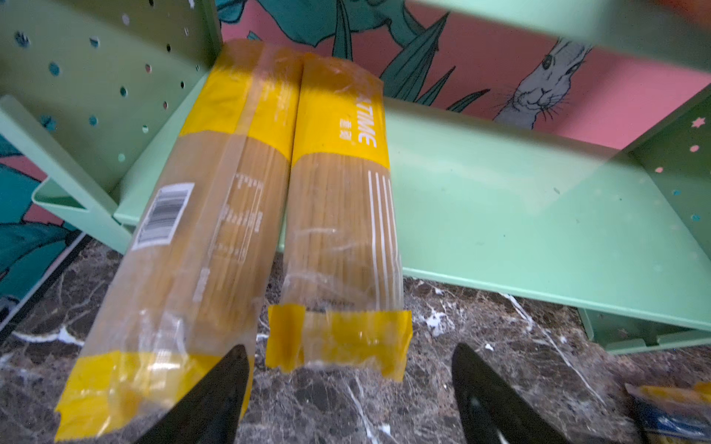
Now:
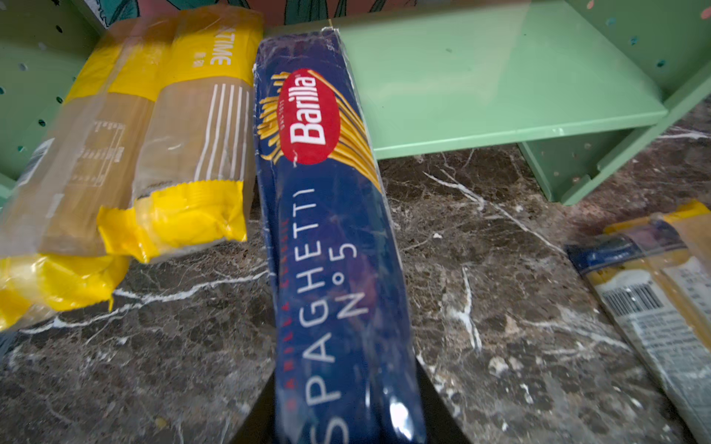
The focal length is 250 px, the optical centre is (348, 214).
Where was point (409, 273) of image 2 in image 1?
hidden
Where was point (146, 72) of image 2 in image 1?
[278, 118]
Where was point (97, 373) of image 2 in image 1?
hidden
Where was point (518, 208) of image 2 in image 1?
[562, 338]
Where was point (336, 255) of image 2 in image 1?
moved
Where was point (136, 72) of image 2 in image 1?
[269, 116]
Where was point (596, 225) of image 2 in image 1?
[628, 378]
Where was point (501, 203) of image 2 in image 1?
[548, 328]
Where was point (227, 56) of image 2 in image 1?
[372, 135]
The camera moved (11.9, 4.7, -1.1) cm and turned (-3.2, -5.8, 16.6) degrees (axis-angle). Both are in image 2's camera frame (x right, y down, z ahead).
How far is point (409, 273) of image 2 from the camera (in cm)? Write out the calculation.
Match in image 1: hidden, so can't triangulate
Depth by eye ~ 26.3 cm
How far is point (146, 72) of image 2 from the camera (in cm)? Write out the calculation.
Match in image 1: (278, 118)
Lens distortion: small, but non-square pixels can throw off triangulation
Depth by eye ~ 21.6 cm
